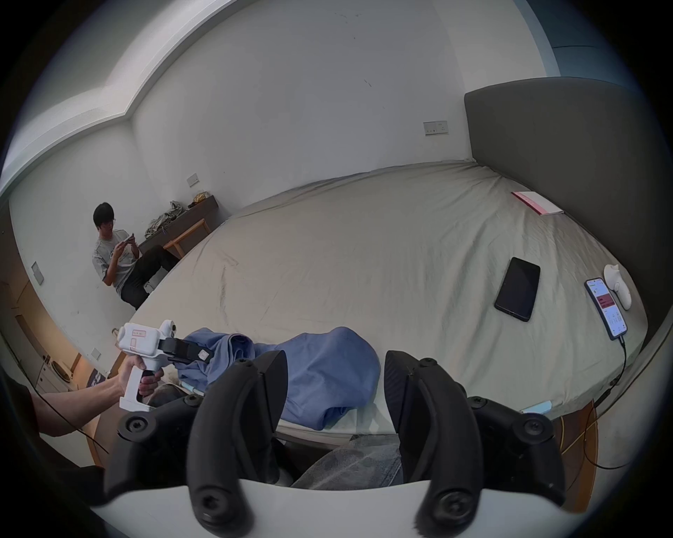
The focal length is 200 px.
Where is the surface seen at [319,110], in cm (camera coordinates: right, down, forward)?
(-11.6, -110.2, 108.8)

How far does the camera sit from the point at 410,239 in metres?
0.512

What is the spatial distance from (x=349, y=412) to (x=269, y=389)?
21.2cm

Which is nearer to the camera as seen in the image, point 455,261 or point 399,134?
point 455,261

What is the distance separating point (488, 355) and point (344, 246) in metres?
0.454

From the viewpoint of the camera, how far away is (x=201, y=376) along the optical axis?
29.2cm

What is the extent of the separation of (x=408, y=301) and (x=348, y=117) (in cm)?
132.3

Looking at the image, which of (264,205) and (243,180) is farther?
(243,180)

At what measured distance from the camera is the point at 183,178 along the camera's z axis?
1.532m

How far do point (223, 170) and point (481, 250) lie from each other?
1.914 metres

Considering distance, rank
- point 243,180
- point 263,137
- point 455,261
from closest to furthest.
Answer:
point 455,261 → point 263,137 → point 243,180

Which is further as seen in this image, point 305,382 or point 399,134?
point 399,134

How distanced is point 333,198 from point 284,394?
100.0 cm

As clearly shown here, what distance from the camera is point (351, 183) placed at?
113.5 cm

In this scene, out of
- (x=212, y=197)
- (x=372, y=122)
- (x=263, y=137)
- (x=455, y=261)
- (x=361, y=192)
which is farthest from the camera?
(x=212, y=197)

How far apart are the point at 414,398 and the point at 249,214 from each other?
1484mm

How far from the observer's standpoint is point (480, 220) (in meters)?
0.488

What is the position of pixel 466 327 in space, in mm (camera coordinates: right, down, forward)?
(214, 96, 276)

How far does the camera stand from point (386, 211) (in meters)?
0.688

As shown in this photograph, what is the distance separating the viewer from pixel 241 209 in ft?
5.238

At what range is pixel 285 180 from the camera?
1.463m

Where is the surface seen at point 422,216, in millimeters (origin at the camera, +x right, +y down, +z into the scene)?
(279, -173, 595)

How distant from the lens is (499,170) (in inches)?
30.18
